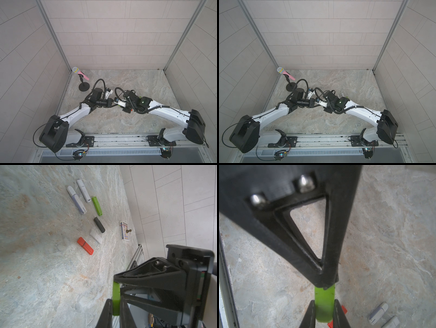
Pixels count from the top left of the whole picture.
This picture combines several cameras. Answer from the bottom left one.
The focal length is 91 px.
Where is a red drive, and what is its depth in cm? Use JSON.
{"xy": [85, 245], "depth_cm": 24.2}
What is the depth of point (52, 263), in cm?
17.7
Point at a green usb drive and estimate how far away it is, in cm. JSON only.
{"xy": [115, 291], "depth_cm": 10.0}
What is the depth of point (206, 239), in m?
0.56
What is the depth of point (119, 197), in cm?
48.0
